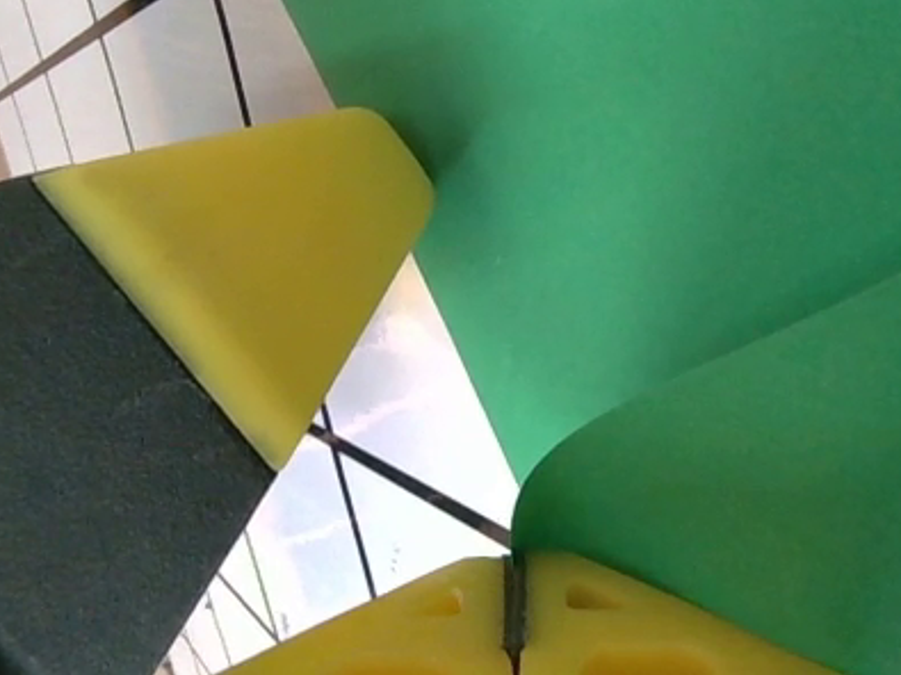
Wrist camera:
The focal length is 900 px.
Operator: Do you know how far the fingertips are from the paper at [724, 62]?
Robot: about 0.058 metres
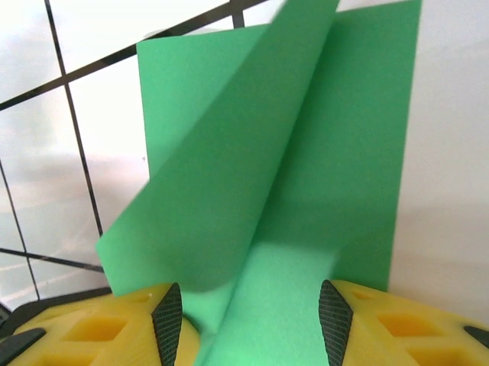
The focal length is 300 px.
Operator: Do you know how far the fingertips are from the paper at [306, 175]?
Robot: about 0.041 metres
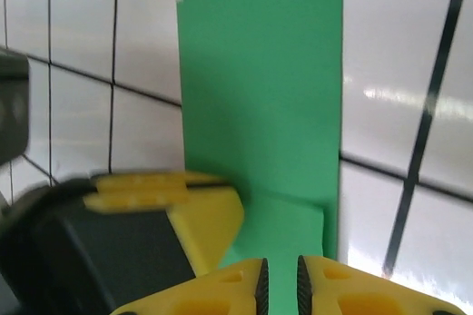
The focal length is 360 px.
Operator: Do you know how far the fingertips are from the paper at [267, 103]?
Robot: about 0.086 metres
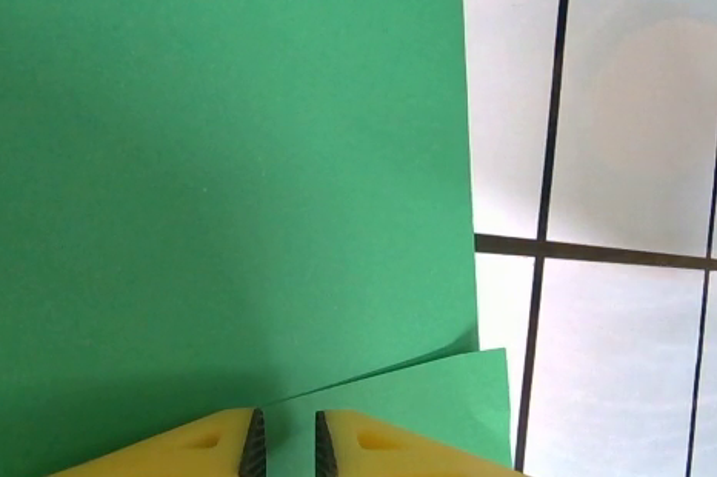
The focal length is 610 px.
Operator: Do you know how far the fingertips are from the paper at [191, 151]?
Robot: about 0.046 metres
